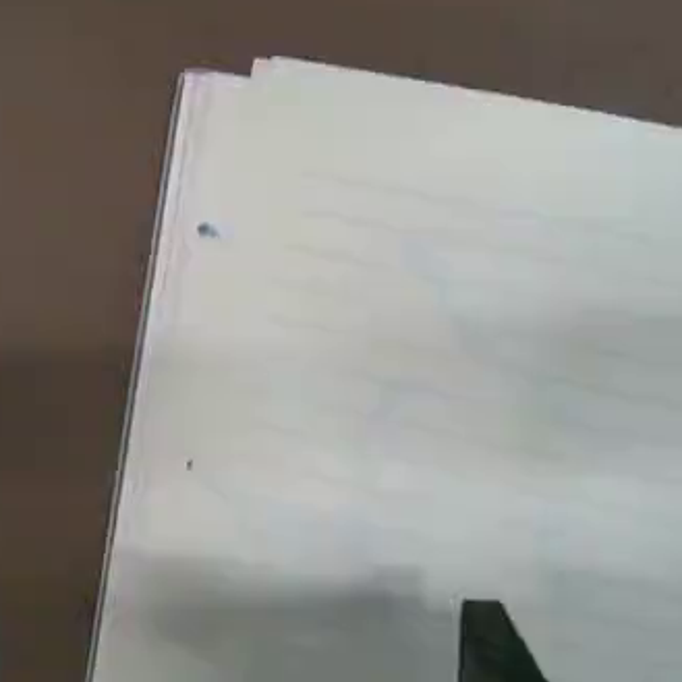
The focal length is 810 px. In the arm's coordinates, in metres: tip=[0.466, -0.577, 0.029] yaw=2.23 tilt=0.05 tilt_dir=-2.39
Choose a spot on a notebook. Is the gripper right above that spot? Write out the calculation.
Notebook: pixel (579, 367)
Where the gripper would land: (237, 561)
Gap right in the picture ~ 0.075 m
Gap up in the picture ~ 0.046 m
Picture right, in the arm's axes = (cos(yaw), sin(yaw)) = (cos(2.23), sin(2.23)) = (-0.612, 0.790)
Picture up, in the arm's axes = (-sin(yaw), cos(yaw)) = (-0.790, -0.612)
Move = gap right * picture right + gap up * picture up = 0.075 * (-0.612, 0.790) + 0.046 * (-0.790, -0.612) = (-0.082, 0.031) m
New position = tip + move = (0.466, -0.577) + (-0.082, 0.031) = (0.384, -0.546) m
Length of the move = sqrt((-0.082)**2 + 0.031**2) = 0.088 m
Lined up (within 0.02 m)? 0.088 >= 0.02, so no
